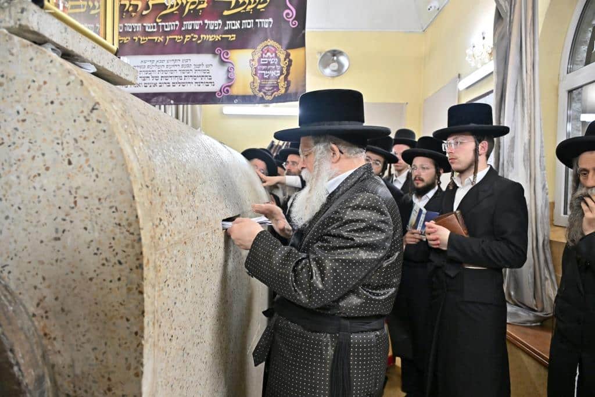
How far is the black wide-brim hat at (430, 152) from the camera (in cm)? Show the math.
Edges: (401, 156), (451, 166)
True size ≈ 32.8 cm
Size in pixels = √((451 - 401)² + (166 - 156)²) = 51 px
Focal length ≈ 400 px
Depth = focal length · true size / size in pixels = 400 · 32.8 / 51 = 257.3 cm
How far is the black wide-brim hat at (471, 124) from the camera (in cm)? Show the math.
Edges: (432, 134), (510, 129)
True size ≈ 38.2 cm
Size in pixels = √((510 - 432)² + (134 - 129)²) = 78 px
Depth = focal length · true size / size in pixels = 400 · 38.2 / 78 = 195.9 cm
